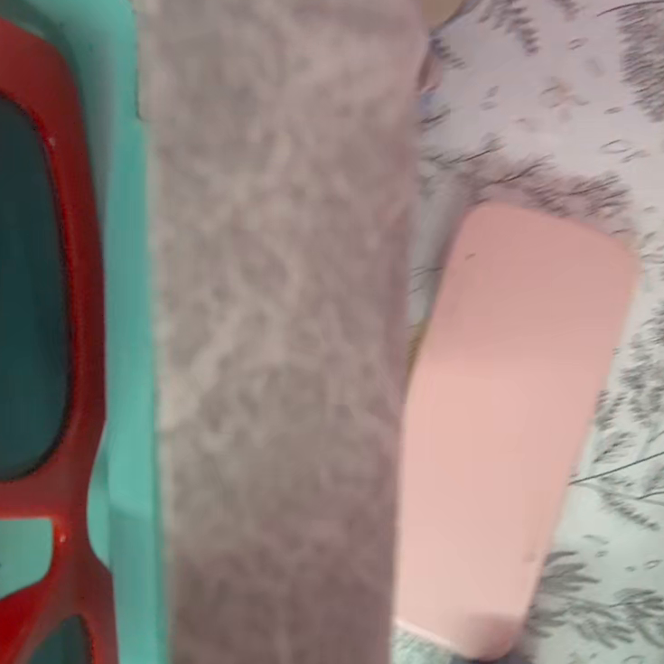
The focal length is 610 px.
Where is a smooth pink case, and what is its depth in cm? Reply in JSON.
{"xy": [510, 369], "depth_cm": 24.3}
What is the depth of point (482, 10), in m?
0.254
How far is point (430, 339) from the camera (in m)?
0.239
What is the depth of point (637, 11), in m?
0.254
